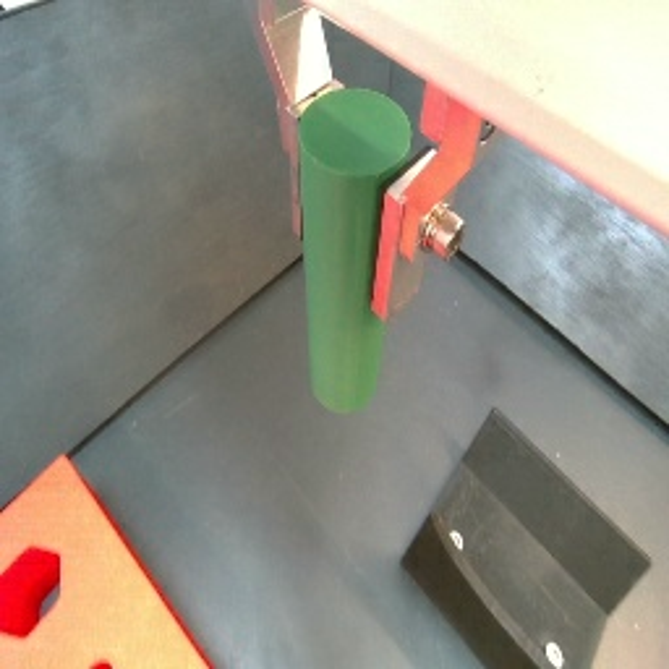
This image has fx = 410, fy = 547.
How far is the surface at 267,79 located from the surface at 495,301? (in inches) about 10.6 in
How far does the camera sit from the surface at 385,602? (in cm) about 27.5 cm
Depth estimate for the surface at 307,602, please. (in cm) about 27.1 cm
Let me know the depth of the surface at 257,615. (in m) about 0.266 m
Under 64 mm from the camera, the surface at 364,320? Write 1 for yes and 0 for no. 0
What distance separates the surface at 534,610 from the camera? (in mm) about 272 mm
